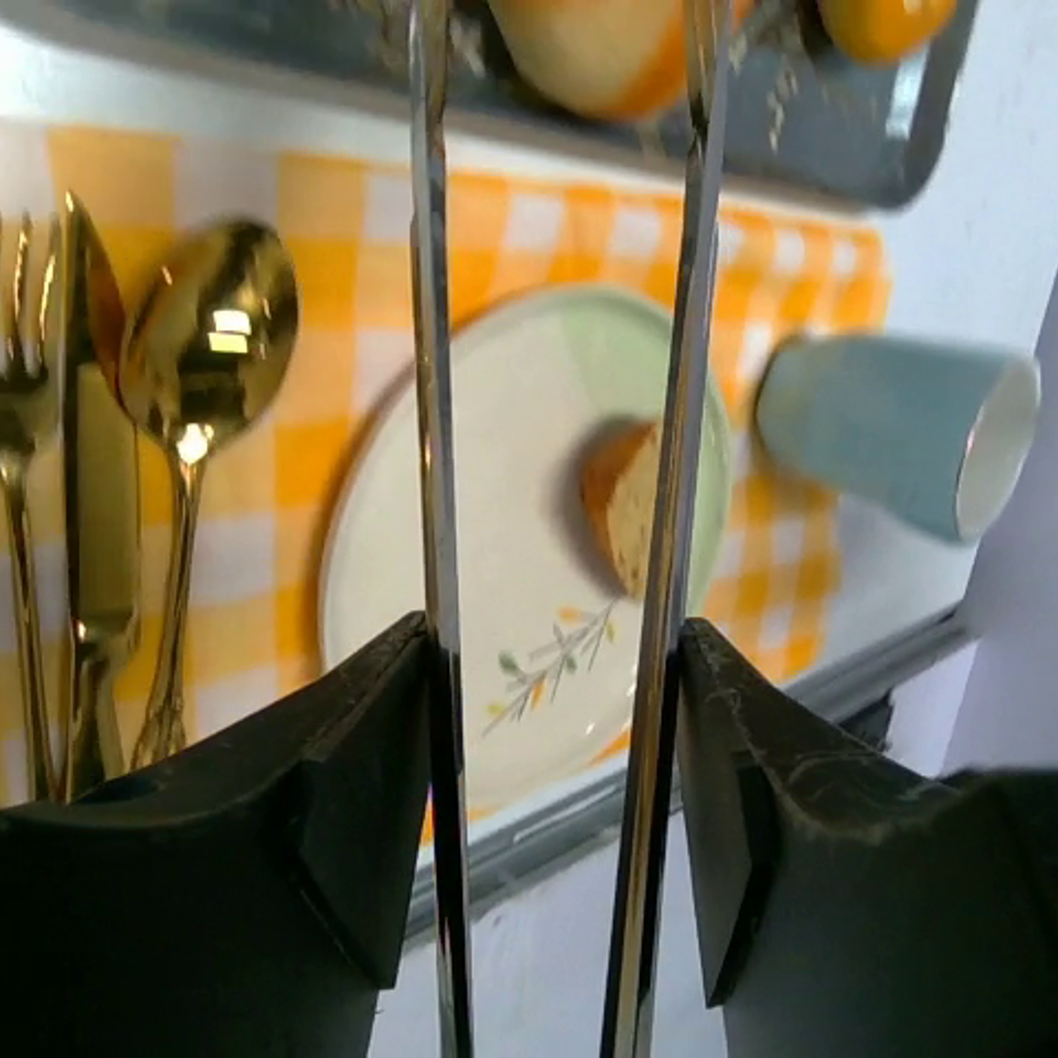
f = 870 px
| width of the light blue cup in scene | 2.9 inches |
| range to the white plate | 12.3 inches |
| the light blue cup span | 4.8 inches |
